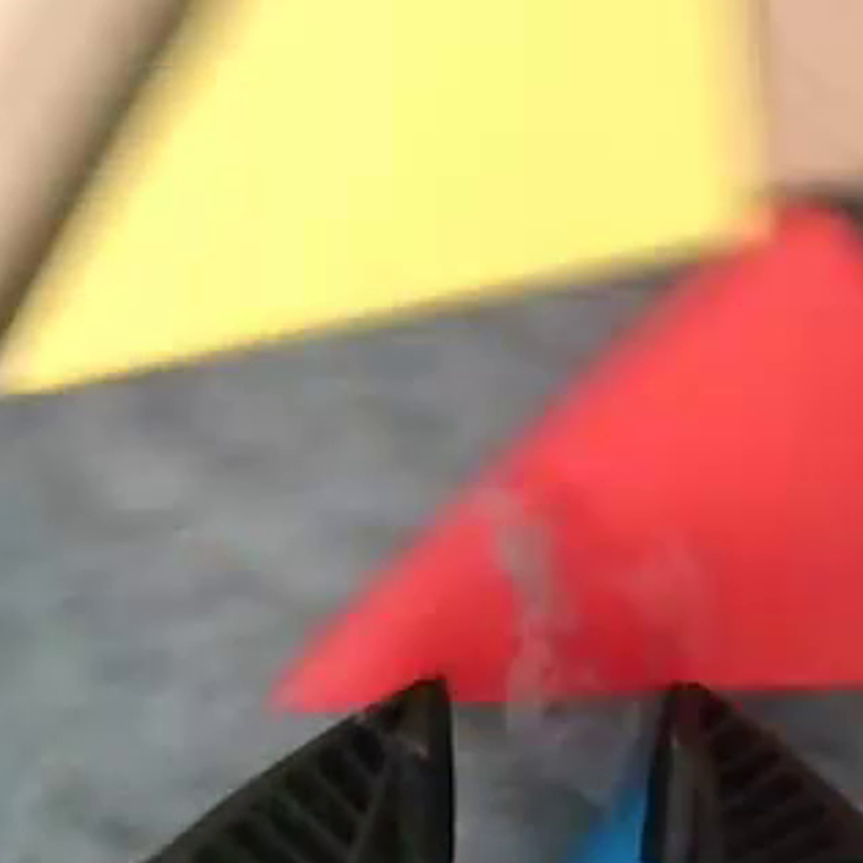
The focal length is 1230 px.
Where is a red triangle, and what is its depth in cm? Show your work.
Position in the image: (787, 491)
Edges: (735, 258), (752, 685)
Size in pixels = √((752 − 735)² + (685 − 258)²) = 427 px
Real size ≈ 4.3 cm
Distance = focal length × real size ÷ size in pixels = 1230 × 4.3 ÷ 427 = 12.4 cm
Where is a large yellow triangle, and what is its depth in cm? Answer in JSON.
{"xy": [442, 86], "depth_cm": 10.4}
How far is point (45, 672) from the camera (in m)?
0.127
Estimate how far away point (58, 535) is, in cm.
12.3
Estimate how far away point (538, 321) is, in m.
0.120
